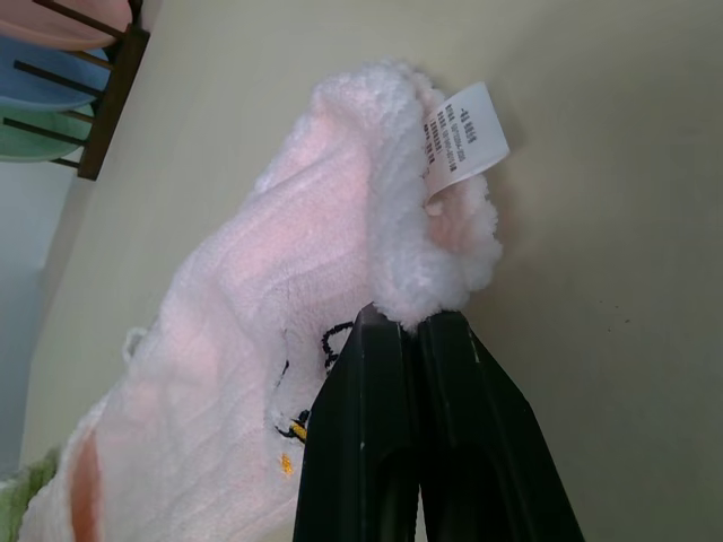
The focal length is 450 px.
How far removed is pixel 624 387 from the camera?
0.244 feet

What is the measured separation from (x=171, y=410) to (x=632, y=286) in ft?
0.575

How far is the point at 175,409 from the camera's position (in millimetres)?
183

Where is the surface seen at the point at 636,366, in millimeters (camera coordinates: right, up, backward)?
(47, -16, -74)

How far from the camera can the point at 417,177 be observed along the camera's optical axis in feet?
0.320

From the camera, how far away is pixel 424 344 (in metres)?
0.071

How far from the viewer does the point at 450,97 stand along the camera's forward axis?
3.98 inches

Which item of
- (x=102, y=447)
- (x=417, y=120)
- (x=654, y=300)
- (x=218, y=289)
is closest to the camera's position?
(x=654, y=300)

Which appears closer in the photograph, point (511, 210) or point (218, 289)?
point (511, 210)

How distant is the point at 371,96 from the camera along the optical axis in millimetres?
111

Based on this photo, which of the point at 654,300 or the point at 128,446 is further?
the point at 128,446

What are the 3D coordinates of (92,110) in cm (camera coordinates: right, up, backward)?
(-28.4, 17.3, -47.8)

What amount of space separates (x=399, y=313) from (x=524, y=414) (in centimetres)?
2.5

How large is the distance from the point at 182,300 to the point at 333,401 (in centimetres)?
13.3

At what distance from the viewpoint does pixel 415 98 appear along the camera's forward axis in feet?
0.353

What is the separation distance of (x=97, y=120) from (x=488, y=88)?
48.7 centimetres

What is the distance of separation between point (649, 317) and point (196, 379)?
0.498 feet

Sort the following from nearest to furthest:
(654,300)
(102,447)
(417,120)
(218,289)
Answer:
(654,300), (417,120), (218,289), (102,447)

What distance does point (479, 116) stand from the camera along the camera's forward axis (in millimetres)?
95

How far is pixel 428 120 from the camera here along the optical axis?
0.104m

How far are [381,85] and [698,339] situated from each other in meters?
0.085

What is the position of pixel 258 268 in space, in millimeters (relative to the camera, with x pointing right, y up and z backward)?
(-30, 1, -139)

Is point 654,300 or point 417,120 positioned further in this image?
point 417,120
